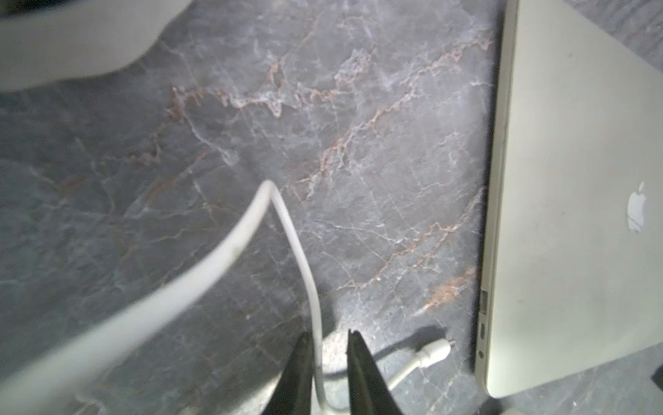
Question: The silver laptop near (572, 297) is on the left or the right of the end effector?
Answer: right

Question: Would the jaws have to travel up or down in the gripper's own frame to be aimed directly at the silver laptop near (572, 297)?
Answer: down

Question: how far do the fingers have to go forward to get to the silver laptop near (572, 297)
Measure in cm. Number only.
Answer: 4.8

